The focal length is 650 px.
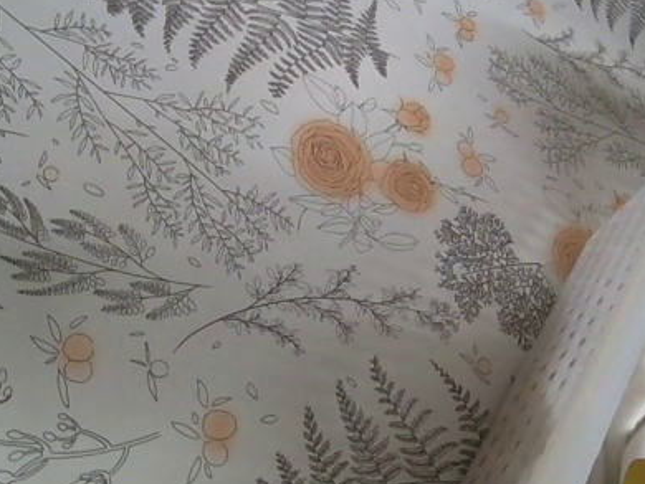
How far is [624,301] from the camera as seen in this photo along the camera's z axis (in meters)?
0.20

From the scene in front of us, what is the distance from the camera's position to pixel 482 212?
0.32 metres

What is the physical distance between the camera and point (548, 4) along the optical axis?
1.336 ft

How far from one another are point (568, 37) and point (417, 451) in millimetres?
277

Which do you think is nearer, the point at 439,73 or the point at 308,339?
the point at 308,339

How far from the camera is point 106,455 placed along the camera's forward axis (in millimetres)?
212

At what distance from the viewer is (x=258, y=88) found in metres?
0.29

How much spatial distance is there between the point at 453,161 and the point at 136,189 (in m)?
0.16

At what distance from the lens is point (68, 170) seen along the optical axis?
0.24 m

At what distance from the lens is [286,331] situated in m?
0.26

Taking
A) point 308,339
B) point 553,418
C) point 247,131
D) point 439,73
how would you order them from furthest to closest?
1. point 439,73
2. point 247,131
3. point 308,339
4. point 553,418

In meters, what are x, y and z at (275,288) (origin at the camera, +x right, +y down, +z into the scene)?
(-0.019, 0.019, 0.261)

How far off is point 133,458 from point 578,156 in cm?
28.5

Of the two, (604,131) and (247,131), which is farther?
(604,131)

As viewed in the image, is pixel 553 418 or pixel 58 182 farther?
pixel 58 182

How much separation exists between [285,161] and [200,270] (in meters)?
0.07

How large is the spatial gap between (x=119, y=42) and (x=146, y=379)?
143 millimetres

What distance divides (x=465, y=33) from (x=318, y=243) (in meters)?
0.17

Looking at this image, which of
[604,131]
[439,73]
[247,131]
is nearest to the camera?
[247,131]

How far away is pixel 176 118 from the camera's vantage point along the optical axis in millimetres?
269

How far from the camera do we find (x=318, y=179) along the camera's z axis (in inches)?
11.37

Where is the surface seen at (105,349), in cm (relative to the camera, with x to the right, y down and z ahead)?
(-7.8, 3.8, 22.5)

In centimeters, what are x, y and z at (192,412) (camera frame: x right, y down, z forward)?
(-4.7, 6.2, 23.0)
